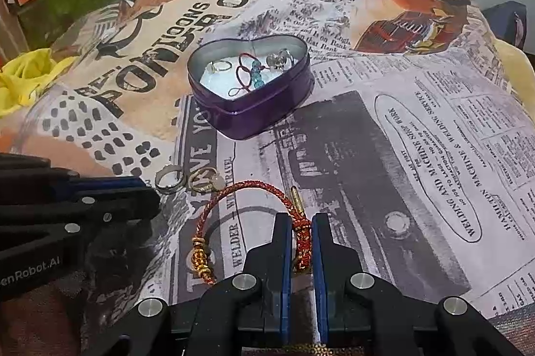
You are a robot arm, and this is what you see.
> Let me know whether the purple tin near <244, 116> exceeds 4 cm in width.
yes
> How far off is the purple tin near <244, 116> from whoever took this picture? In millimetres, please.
Looking through the camera, the purple tin near <244, 116> is about 199 mm away.
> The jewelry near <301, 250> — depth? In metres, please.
The distance between the lens and the jewelry near <301, 250> is 0.12 m.
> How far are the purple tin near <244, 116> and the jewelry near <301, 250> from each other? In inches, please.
The vector from the purple tin near <244, 116> to the jewelry near <301, 250> has a length of 4 in.
